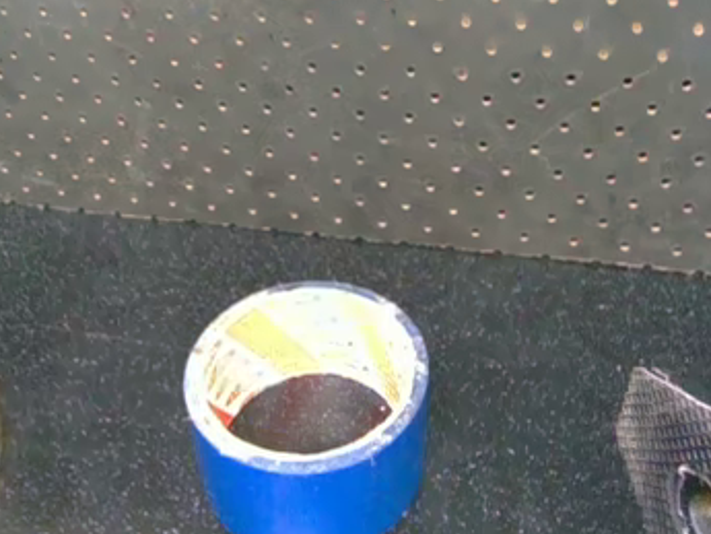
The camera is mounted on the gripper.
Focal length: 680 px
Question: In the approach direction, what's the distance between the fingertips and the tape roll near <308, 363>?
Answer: 6.0 inches ahead.

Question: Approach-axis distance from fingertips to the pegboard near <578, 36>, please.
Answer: 9.3 inches forward.

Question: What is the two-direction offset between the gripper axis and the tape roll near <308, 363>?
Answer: Shift 0.2 inches left and 5.7 inches down.

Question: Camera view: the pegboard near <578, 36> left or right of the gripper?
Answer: Right!

